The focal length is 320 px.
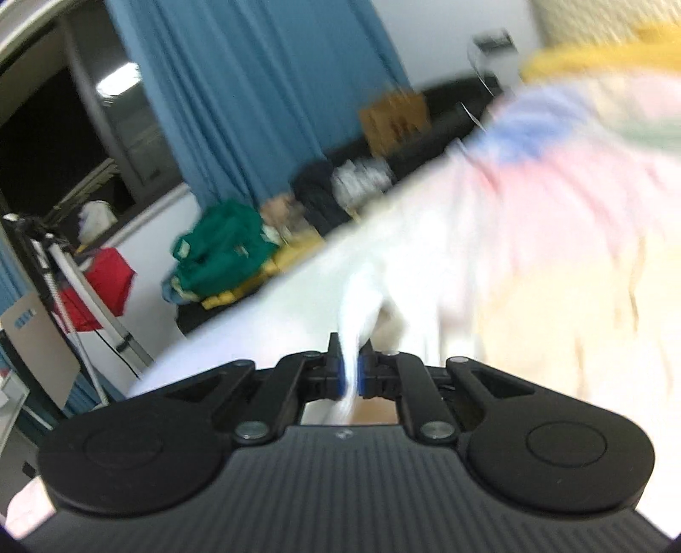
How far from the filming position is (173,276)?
1.274 m

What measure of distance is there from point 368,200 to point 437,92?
0.793 m

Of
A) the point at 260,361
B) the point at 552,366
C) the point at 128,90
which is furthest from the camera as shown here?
the point at 128,90

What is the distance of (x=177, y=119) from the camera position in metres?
1.208

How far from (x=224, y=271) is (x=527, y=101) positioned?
1073mm

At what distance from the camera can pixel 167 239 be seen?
141.5 centimetres

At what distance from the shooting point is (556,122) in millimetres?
552

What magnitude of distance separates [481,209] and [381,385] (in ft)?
1.382

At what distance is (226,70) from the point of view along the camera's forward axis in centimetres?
130.1

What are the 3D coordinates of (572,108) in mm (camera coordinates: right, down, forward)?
(513, -360, 519)

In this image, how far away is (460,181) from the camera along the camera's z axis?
54.4 centimetres

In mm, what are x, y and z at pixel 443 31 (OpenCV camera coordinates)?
(497, -1216, 1257)

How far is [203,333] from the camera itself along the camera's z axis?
42.3 centimetres

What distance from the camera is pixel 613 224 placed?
0.947ft

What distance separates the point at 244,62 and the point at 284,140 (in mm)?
494

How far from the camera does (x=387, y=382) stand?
0.090m

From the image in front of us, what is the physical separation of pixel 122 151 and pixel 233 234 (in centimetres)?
89.9

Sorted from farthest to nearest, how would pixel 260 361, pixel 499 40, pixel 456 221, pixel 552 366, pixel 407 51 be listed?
pixel 407 51 > pixel 499 40 > pixel 456 221 > pixel 260 361 > pixel 552 366

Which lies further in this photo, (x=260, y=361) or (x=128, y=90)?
(x=128, y=90)

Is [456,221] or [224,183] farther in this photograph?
[224,183]

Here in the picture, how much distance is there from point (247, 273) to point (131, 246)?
79.2 cm

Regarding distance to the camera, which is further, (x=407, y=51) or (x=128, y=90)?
(x=407, y=51)

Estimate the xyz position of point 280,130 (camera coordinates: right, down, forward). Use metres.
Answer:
(-0.350, -0.716, 1.538)
